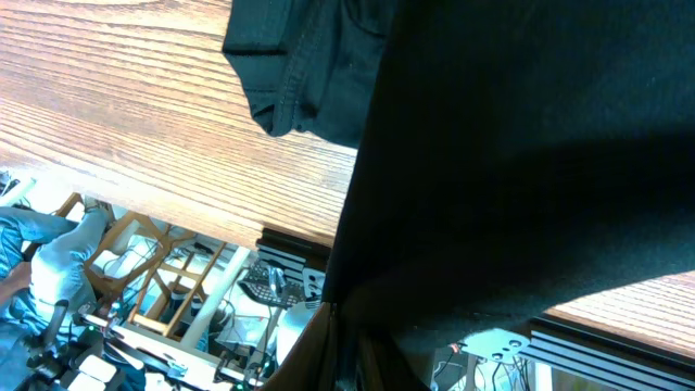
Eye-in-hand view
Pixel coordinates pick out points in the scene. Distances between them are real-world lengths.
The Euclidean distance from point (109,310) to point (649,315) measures 153.3 centimetres.
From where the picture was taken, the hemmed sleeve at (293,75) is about 16.8 centimetres away.
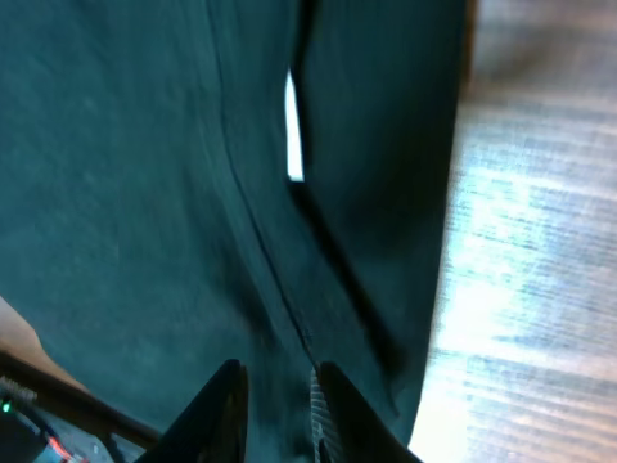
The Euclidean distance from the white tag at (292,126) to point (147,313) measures 14.3 centimetres.
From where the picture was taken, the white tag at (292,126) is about 12.5 centimetres away.
